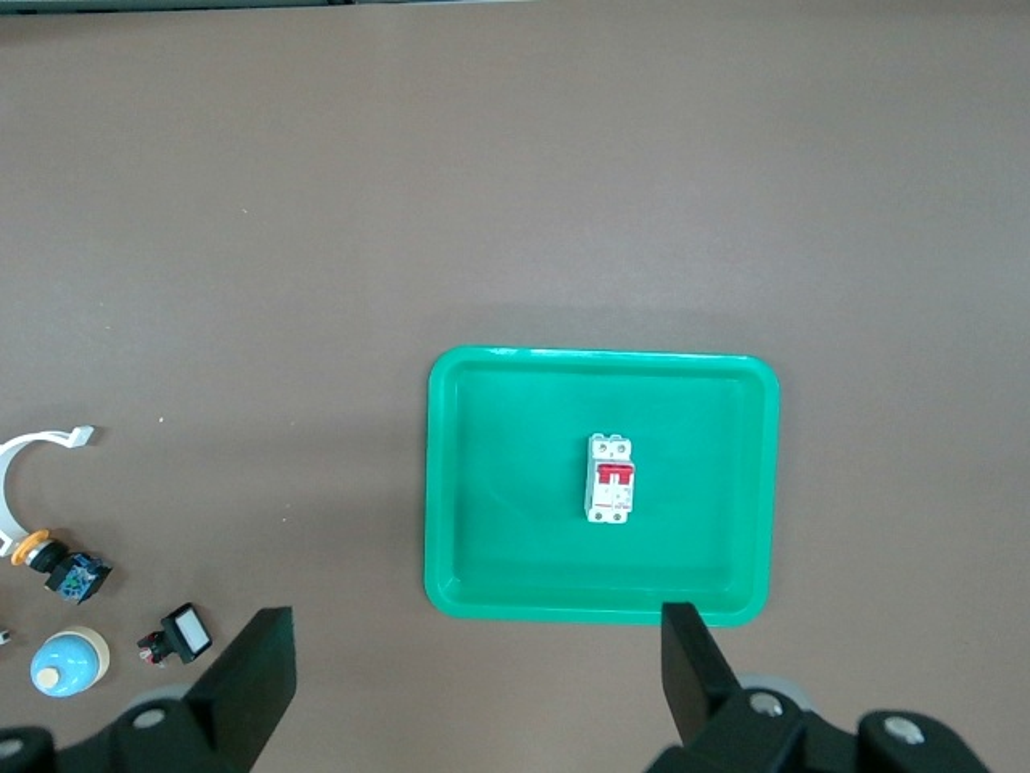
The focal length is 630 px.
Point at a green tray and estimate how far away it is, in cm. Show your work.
Location: (517, 551)
Endpoints: (427, 481), (773, 492)
Span in the image = sqrt((773 - 427)**2 + (492 - 481)**2) = 346 px
Actual span ~ 33.2 cm
Depth = focal length * actual span / span in the image = 630 * 33.2 / 346 = 60.5 cm
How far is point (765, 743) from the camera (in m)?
0.094
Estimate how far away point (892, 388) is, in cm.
61.1
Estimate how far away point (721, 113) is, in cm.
59.6
